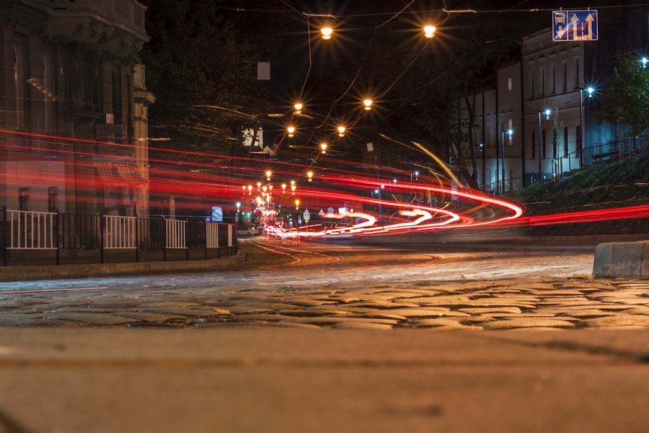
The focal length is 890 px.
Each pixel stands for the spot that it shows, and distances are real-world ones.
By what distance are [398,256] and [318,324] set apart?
21717 mm

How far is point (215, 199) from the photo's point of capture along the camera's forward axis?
67312 millimetres

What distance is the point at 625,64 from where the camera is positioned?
1933 inches

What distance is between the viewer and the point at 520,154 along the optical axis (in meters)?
79.2

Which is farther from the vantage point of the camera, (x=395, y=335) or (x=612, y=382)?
(x=395, y=335)

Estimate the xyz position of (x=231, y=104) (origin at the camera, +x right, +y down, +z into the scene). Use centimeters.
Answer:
(-480, -578, 4584)

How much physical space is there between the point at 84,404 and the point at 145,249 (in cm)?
2291

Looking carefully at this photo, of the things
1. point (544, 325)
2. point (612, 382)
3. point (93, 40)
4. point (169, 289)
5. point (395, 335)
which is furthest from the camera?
point (93, 40)

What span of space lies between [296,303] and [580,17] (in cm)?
1824

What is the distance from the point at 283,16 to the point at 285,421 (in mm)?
48547

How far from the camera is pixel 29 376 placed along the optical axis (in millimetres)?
4172

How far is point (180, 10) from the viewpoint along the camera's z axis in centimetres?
4334

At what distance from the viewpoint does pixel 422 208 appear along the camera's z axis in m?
67.4

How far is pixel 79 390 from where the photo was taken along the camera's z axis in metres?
3.78

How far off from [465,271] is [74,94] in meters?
19.7

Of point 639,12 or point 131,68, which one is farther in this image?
point 639,12

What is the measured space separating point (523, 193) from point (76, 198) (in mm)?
35405

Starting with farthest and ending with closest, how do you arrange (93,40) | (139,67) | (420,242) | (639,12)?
(639,12) → (420,242) → (139,67) → (93,40)

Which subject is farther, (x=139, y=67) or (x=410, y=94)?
(x=410, y=94)

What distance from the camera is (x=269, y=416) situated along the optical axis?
334 centimetres

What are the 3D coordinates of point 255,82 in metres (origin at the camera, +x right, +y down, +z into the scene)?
(-3.79, -7.36, 48.78)

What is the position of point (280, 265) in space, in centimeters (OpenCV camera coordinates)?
(-133, 146, 2661)

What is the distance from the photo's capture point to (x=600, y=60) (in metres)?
65.3
